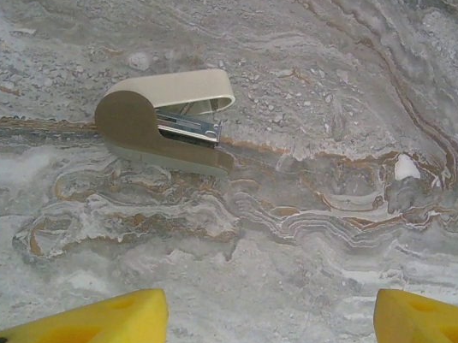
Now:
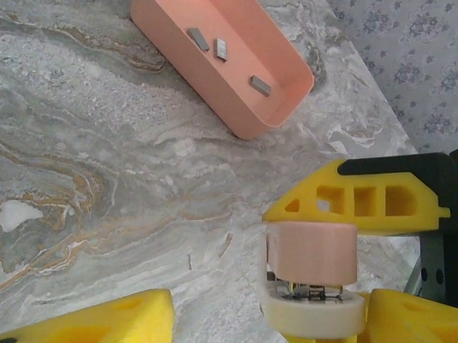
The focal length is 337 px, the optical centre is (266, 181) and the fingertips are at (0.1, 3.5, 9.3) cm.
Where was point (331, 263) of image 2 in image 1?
out of view
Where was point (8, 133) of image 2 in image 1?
[417, 97]
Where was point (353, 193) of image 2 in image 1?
out of view
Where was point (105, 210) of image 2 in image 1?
out of view
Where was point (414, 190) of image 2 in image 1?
out of view
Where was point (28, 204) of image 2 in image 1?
[414, 163]
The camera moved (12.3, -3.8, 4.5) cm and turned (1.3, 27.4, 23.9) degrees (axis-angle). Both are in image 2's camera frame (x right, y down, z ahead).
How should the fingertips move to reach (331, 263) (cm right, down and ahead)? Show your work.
In image 1: out of view, so can't triangulate
Estimated depth: about 8.7 cm
Right of the camera = (x - centre x) * depth / focal length = (331 - 266) * 8.7 / 337 = 1.7 cm
Down from the camera = (y - centre y) * depth / focal length = (263 - 181) * 8.7 / 337 = 2.1 cm
From the fingertips = (right, down, depth) - fingertips = (1.7, 2.1, 8.7) - (0.1, 3.5, 9.3) = (1.6, -1.4, -0.6) cm
Between the fingers? maybe
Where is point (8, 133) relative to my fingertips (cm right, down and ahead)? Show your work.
In image 1: (417, 97)
Lens distortion: small
Without the rotation = (417, 97) rotated by (-1.3, -27.4, -23.9) degrees = (210, 92)
Shift in x = 210 - 8 = 202 px
Pixels from centre = 210 - 266 = -56 px
Depth = (focal length * move right - pixels from centre * move ahead) / shift = (337 * 12.3 - (-56) * 4.5) / 202 = (4145.1 - (-252)) / 202 = 4397.1 / 202 = 21.8 cm
Right of the camera: about -16.9 cm
Down from the camera: about -3.2 cm
From the fingertips = (right, down, depth) - fingertips = (-16.9, -3.2, 21.8) - (0.1, 3.5, 9.3) = (-17.0, -6.7, 12.5) cm
Between the fingers? no
